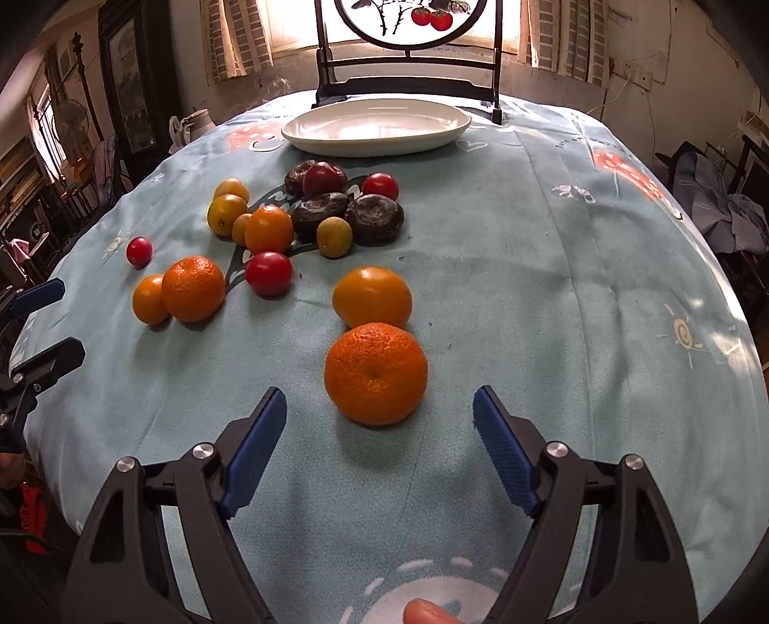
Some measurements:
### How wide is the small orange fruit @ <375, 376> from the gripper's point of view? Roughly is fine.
4 centimetres.

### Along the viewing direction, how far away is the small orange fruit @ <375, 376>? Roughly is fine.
11 centimetres.

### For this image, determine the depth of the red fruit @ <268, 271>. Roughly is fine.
17 centimetres.

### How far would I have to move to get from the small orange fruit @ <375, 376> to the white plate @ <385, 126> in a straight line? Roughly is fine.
39 centimetres.

